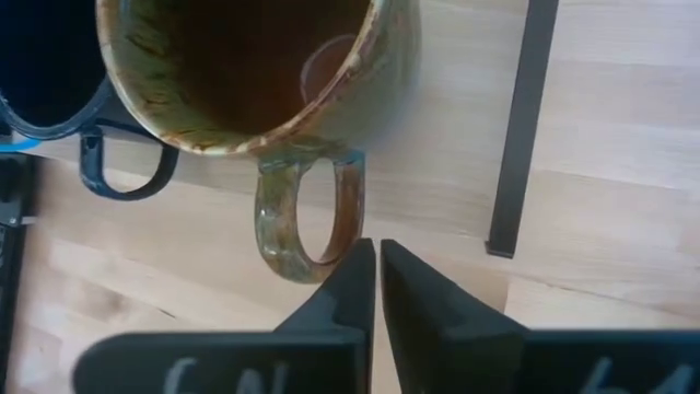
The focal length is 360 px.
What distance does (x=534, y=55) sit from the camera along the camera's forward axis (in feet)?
0.49

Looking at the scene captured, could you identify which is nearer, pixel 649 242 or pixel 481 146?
pixel 481 146

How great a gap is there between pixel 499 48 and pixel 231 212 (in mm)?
331

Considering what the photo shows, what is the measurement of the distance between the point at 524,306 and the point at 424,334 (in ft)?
0.93

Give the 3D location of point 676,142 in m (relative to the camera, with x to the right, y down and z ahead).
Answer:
(0.249, -0.041, 0.268)

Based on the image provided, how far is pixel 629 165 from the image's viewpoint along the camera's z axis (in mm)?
279

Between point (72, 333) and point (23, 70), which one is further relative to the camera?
point (72, 333)

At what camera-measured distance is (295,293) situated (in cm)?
38.2

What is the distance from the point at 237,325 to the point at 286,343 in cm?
41.3

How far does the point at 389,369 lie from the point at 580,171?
0.805 ft

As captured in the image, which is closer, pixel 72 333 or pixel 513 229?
pixel 513 229

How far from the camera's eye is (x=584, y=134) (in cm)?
29.0

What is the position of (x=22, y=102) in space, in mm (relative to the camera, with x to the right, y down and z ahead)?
(-167, -48, 180)

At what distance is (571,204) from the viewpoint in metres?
0.29

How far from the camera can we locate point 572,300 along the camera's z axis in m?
0.29

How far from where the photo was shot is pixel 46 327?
0.52 metres

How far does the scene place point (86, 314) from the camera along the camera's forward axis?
49.2cm
